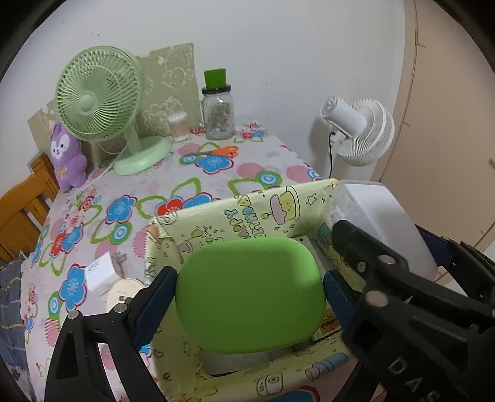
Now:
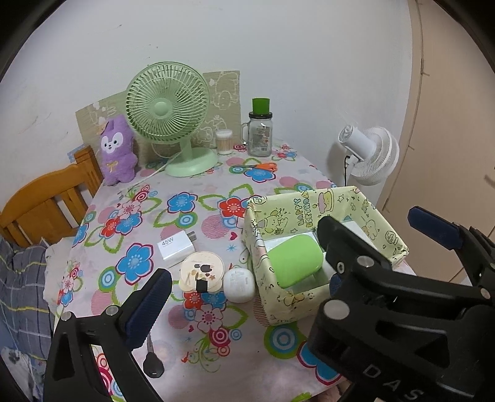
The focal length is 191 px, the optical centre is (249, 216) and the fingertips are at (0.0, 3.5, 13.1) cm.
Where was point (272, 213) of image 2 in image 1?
[193, 234]
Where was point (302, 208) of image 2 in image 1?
[243, 222]
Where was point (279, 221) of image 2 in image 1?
[210, 243]
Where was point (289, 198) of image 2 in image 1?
[216, 211]
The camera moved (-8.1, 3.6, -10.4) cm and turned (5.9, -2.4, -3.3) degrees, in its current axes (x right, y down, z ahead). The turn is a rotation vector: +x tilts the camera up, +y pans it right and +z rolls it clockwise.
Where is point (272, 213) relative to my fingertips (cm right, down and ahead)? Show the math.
Match in image 1: (193, 234)
Lens distortion: small
Without the rotation = (193, 234) rotated by (-5.9, 2.4, 3.3) degrees = (199, 251)
Shift in x = 199 − 272 = -73 px
Pixels from centre = 199 − 249 = -50 px
Depth = (focal length × move right − pixels from centre × move ahead) / shift = (191 × (-8.1) − (-50) × (-10.4)) / (-73) = (-1547.1 − 520) / (-73) = -2067.1 / (-73) = 28.3 cm
Right of the camera = (x − centre x) × depth / focal length = (272 − 249) × 28.3 / 191 = 3.4 cm
Down from the camera = (y − centre y) × depth / focal length = (213 − 216) × 28.3 / 191 = -0.4 cm
Offset = (right, down, depth) − fingertips = (3.4, -0.4, 28.3) − (0.0, 3.5, 13.1) = (3.4, -3.9, 15.2) cm
Between the fingers? no
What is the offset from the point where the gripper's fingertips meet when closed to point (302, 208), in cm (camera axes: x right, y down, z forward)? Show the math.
Match in image 1: (243, 222)
Lens distortion: small
Without the rotation = (243, 222) rotated by (-5.9, 2.4, 3.3) degrees = (250, 242)
Shift in x = 250 − 302 = -52 px
Pixels from centre = 250 − 249 = 1 px
Depth = (focal length × move right − pixels from centre × move ahead) / shift = (191 × (-8.1) − 1 × (-10.4)) / (-52) = (-1547.1 − (-10.4)) / (-52) = -1536.7 / (-52) = 29.6 cm
Right of the camera ≈ 8.4 cm
Down from the camera ≈ -1.2 cm
Offset = (right, down, depth) − fingertips = (8.4, -1.2, 29.6) − (0.0, 3.5, 13.1) = (8.4, -4.7, 16.5) cm
Between the fingers? no
